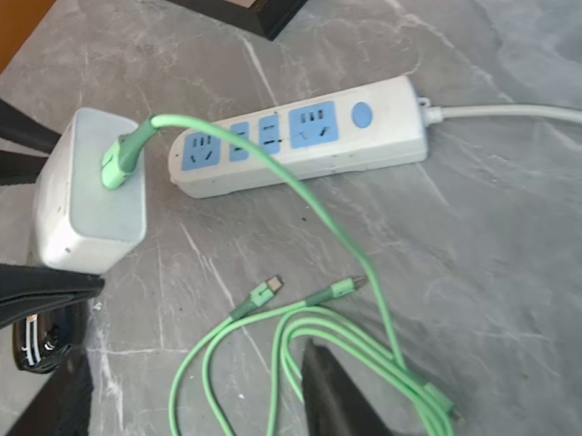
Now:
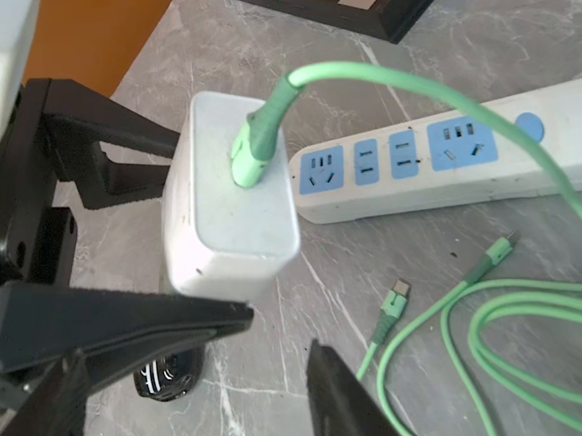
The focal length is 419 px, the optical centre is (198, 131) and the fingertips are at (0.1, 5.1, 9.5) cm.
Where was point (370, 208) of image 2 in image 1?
[241, 182]
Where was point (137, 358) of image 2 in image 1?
[7, 317]
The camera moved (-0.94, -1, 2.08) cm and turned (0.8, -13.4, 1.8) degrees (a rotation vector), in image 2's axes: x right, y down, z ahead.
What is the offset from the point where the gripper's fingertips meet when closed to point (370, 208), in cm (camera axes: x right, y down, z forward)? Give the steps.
Same point in image 1: (241, 182)
Lens distortion: small
With the camera's turn undone = (241, 182) rotated by (-0.8, 13.4, -1.8) degrees = (346, 188)
Shift in x = 346 - 370 = -24 px
Pixels from centre = 346 - 198 = 148 px
Depth = (focal length * move right - pixels from centre * move ahead) / shift = (419 * (-0.94) - 148 * 2.08) / (-24) = (-393.86 - 307.84) / (-24) = -701.7 / (-24) = 29.2 cm
Right of the camera ≈ 12.1 cm
Down from the camera ≈ 5.0 cm
From the fingertips = (right, down, depth) - fingertips = (12.1, 5.0, 29.2) - (0.1, 5.1, 9.5) = (12.0, -0.1, 19.7) cm
Is that point where the fingertips would close? no
